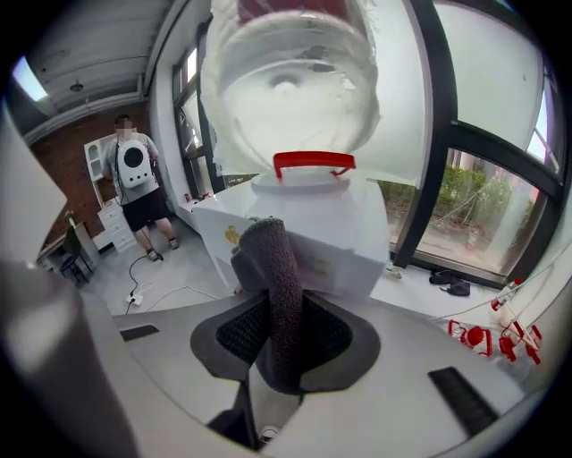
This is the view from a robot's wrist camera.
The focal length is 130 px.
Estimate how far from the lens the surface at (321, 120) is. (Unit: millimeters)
124 millimetres
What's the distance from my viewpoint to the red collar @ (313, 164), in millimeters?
155 millimetres
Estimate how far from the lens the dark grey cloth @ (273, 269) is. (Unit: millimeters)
96 millimetres
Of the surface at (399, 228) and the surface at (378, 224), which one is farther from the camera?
the surface at (399, 228)
